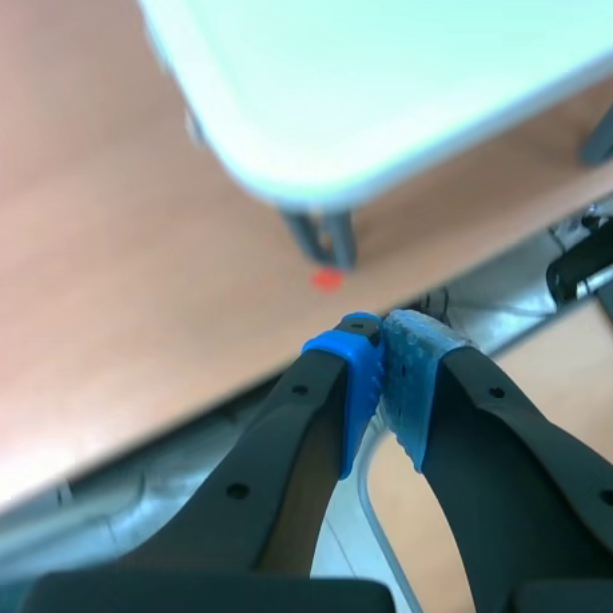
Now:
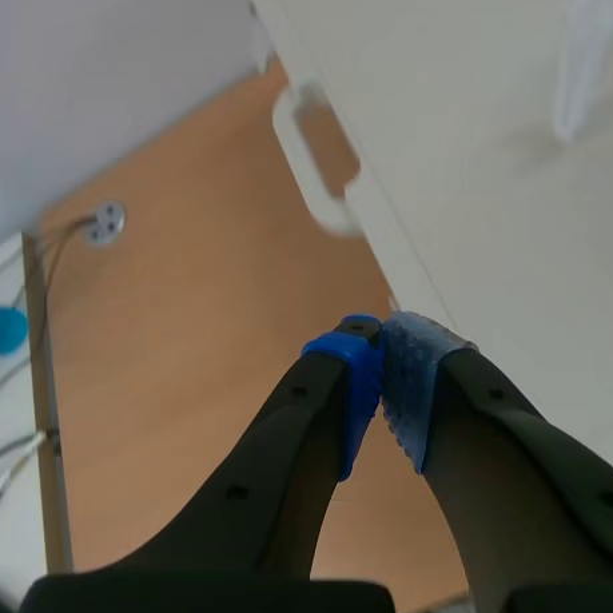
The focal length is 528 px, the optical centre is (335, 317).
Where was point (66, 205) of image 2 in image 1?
out of view
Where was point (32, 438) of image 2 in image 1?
out of view
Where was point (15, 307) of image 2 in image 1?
out of view
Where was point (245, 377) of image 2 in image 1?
[21, 205]
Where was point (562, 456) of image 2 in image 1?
on the gripper
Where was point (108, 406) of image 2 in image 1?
out of view
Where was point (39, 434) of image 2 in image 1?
out of view
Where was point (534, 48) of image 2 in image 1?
out of view
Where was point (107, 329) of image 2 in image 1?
out of view
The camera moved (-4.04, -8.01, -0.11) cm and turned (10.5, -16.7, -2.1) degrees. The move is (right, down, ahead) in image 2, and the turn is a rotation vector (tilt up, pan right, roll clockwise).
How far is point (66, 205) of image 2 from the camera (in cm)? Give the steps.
Same point in image 1: out of view, so can't triangulate
Depth by eye ≈ 77.1 cm
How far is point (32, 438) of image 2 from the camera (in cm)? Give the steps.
Same point in image 1: out of view, so can't triangulate
Depth by eye ≈ 63.2 cm
